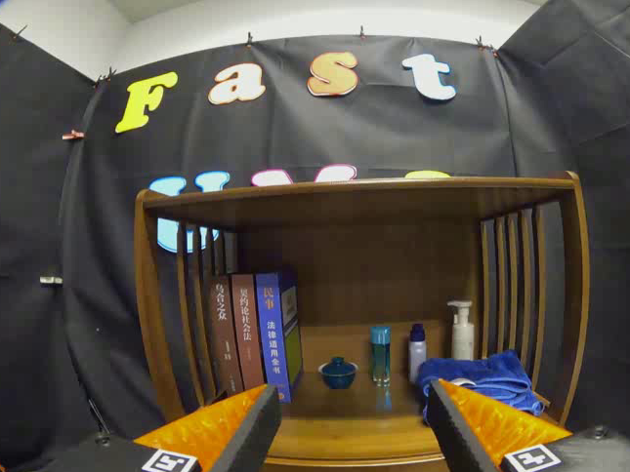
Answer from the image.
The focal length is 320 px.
Q: At what distance from the camera does the small white bottle at (417, 352) appear, in metres? Answer in a sentence.
A: That's 0.53 metres.
Q: Give me the range from the camera to the spot at pixel (571, 159). Measure in metres. Tell me briefly.
A: 0.82 metres from the camera.
Q: Which of the pump dispenser at (462, 331) or the spot at pixel (113, 342) is the shorter distance from the camera? Answer in a sentence.
A: The pump dispenser at (462, 331) is the nearer one.
